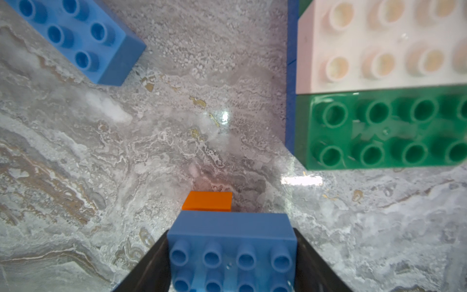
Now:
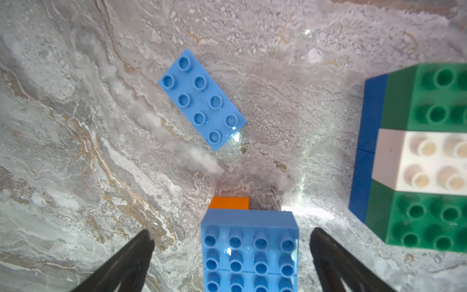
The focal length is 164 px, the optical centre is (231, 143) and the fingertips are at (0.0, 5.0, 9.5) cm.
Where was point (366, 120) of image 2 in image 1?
[290, 19]
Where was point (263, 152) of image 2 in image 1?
[174, 87]
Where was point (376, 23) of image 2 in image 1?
out of view
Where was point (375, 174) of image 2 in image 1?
[297, 85]
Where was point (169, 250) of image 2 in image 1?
[92, 223]
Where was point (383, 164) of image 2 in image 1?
[301, 65]
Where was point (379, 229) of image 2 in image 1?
[302, 154]
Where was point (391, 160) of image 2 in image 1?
[307, 53]
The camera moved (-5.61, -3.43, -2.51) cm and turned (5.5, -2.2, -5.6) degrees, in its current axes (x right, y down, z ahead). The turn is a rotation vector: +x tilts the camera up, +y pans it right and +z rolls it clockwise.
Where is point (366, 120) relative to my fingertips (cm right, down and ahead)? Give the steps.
Same point in image 1: (290, 19)
Lens distortion: small
Corrected for the turn = (290, 19) rotated by (-5.5, 2.2, 5.6) degrees = (304, 47)
Parallax in y = 47 − 120 = -73 px
Pixels from centre = 47 − 143 = -96 px
Depth = (focal length × move down − pixels from centre × move ahead) / parallax = (164 × (-3.43) − (-96) × (-2.51)) / (-73) = (-562.52 − 240.96) / (-73) = -803.48 / (-73) = 11.0 cm
Right of the camera = (x − centre x) × depth / focal length = (366 − 231) × 11.0 / 164 = 9.1 cm
Down from the camera = (y − centre y) × depth / focal length = (120 − 143) × 11.0 / 164 = -1.5 cm
From the fingertips = (right, down, depth) − fingertips = (9.1, -1.5, 11.0) − (0.0, 5.0, 9.5) = (9.1, -6.5, 1.5) cm
Between the fingers? no
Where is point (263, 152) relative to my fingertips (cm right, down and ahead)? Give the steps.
Same point in image 1: (174, 87)
Lens distortion: small
Corrected for the turn = (174, 87) rotated by (-5.5, 2.2, 5.6) degrees = (187, 100)
Parallax in x = 187 − 263 = -76 px
Pixels from centre = 187 − 231 = -44 px
Depth = (focal length × move right − pixels from centre × move ahead) / parallax = (164 × (-5.61) − (-44) × (-2.51)) / (-76) = (-920.04 − 110.44) / (-76) = -1030.48 / (-76) = 13.6 cm
Right of the camera = (x − centre x) × depth / focal length = (263 − 231) × 13.6 / 164 = 2.7 cm
Down from the camera = (y − centre y) × depth / focal length = (152 − 143) × 13.6 / 164 = 0.7 cm
From the fingertips = (right, down, depth) − fingertips = (2.7, 0.7, 13.6) − (0.0, 5.0, 9.5) = (2.7, -4.3, 4.1) cm
Between the fingers? no
